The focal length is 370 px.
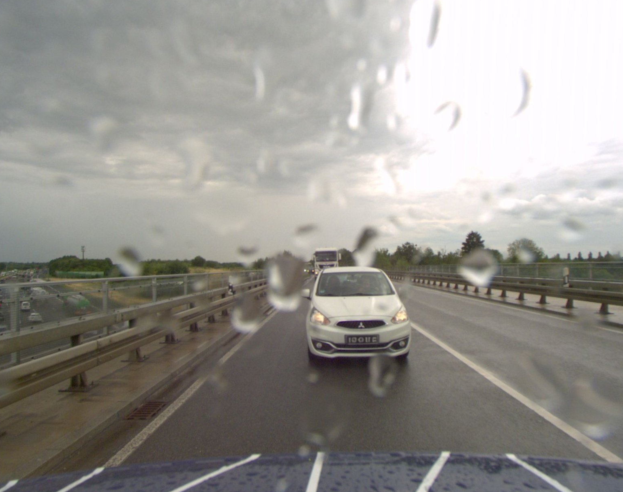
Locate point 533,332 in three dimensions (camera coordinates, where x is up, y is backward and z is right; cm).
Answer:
(-196, -808, 502)

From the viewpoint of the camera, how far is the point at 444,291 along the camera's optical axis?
19452 millimetres

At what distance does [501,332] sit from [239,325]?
21.4ft

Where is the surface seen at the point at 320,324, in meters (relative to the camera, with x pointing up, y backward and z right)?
(-1.16, -5.42, 0.14)

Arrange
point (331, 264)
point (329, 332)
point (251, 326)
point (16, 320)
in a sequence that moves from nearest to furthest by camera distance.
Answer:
point (329, 332) < point (16, 320) < point (251, 326) < point (331, 264)

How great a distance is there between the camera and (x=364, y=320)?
5.67 m

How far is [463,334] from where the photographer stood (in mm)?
8063

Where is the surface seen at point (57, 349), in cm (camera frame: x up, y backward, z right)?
(-113, -405, -276)

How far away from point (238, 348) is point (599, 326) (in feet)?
27.0

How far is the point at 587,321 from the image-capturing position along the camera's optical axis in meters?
8.83

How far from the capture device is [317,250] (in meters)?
38.0

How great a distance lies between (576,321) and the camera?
9.09 metres

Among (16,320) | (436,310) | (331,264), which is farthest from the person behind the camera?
(331,264)

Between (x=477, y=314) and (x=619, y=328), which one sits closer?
(x=619, y=328)

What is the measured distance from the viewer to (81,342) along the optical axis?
4.45 metres

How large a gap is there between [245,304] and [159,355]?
6.99m

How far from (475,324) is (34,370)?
910 cm

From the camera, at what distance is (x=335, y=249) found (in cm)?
3847

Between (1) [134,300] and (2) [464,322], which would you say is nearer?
(1) [134,300]

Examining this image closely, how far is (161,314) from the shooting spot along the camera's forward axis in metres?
6.65

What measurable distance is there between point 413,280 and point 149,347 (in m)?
27.1

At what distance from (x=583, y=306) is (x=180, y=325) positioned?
10.5 metres

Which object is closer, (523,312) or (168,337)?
(168,337)
